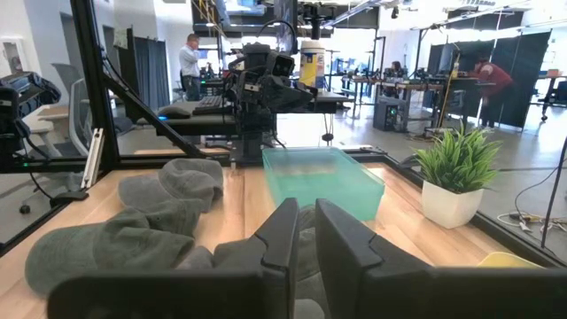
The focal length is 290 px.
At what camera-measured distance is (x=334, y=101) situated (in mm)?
1114

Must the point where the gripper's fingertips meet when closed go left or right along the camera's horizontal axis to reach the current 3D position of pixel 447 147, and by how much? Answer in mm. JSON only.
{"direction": "right", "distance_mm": 260}

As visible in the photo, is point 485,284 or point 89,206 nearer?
point 485,284

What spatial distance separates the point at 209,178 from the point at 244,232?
116 mm

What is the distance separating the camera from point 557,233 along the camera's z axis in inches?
75.13

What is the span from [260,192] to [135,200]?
0.241m

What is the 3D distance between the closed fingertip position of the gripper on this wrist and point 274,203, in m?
0.455

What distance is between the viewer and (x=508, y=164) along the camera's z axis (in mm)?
3234

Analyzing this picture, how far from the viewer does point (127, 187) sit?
1.554ft

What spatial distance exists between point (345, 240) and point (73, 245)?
15.51 inches

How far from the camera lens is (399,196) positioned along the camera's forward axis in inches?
23.63

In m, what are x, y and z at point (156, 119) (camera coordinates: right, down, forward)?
(-0.321, -0.107, 0.726)

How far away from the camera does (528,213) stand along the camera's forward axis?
216.6 centimetres

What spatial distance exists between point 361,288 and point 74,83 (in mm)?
2742

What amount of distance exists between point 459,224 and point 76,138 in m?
2.517

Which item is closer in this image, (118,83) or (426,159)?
(426,159)

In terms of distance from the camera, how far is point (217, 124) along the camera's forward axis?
1.023 metres

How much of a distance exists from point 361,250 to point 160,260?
1.045ft

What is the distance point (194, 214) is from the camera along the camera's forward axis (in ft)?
1.394

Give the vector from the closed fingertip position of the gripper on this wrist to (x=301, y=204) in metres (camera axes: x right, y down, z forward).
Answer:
(0.020, 0.050, 0.348)

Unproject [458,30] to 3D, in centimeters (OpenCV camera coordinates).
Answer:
(277.3, -206.0, 447.0)

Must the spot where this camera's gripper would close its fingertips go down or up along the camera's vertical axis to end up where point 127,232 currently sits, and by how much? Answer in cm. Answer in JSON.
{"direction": "down", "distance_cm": 6.7}

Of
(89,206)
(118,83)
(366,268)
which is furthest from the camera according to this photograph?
(118,83)

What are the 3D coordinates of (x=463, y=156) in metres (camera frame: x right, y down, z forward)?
(0.283, -0.008, 0.444)

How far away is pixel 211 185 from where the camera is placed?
1.624 ft

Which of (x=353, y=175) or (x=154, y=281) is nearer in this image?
(x=154, y=281)

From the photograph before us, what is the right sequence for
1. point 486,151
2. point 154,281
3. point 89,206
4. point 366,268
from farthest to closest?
point 89,206 → point 486,151 → point 366,268 → point 154,281
